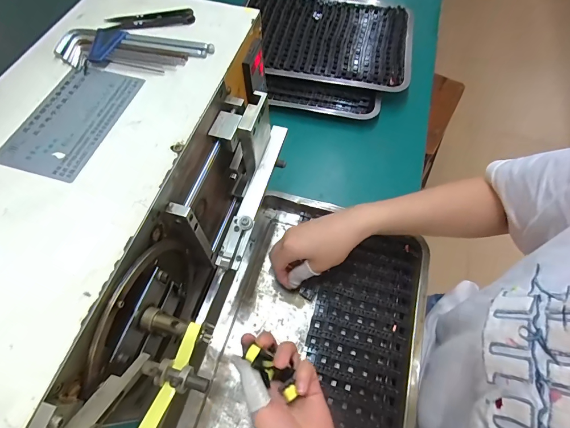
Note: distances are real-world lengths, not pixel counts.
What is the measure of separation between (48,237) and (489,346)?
363mm

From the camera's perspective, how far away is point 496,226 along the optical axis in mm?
417

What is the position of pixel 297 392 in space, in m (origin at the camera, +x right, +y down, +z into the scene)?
(0.013, 0.174, 0.332)

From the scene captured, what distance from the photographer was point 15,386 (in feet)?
0.70

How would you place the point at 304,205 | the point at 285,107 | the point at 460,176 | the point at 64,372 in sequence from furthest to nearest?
1. the point at 460,176
2. the point at 285,107
3. the point at 304,205
4. the point at 64,372

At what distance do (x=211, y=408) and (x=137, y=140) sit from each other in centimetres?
32.5

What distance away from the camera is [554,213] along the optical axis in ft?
0.96

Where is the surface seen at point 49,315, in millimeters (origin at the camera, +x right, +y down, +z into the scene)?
(-160, 68, 234)

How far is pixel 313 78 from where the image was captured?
63.9 centimetres

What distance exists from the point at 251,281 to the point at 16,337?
11.38 inches

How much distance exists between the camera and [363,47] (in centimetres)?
68.2

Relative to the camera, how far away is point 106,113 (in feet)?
1.05

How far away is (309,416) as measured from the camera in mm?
331

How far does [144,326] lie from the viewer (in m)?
0.30

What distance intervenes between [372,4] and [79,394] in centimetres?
86.4

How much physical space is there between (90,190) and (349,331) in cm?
34.6

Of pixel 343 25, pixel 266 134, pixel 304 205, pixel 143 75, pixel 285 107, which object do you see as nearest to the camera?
pixel 143 75

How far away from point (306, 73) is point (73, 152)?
0.47 metres

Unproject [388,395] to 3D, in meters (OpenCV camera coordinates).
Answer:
(0.124, 0.218, 0.404)

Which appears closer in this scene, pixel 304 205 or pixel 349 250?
pixel 349 250

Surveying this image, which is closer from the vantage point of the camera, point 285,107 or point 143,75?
point 143,75

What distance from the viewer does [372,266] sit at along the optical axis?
1.601 feet

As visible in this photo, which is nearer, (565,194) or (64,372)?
(64,372)
